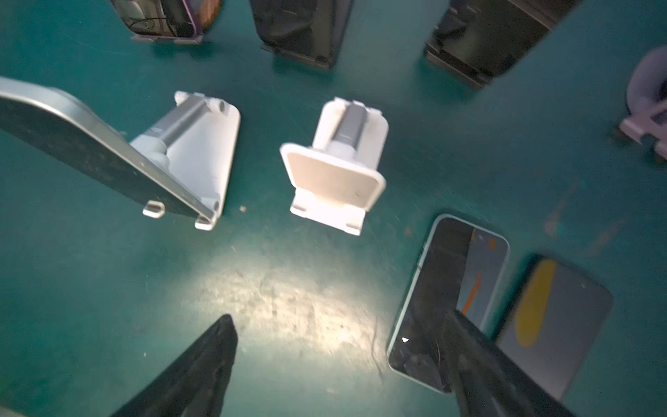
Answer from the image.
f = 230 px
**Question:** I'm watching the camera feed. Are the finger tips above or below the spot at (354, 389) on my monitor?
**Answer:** above

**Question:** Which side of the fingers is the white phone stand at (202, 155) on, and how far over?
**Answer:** left: 131 mm

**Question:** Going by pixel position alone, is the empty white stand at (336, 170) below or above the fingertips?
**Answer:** above

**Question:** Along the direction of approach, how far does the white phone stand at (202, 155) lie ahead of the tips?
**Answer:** 164 mm

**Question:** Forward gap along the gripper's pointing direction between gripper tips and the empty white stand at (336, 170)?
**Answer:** 72 mm

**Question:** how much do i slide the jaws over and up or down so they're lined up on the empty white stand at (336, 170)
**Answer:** right: 1 mm and up: 41 mm

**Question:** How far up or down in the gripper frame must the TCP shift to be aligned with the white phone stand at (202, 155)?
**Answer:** up: 22 mm

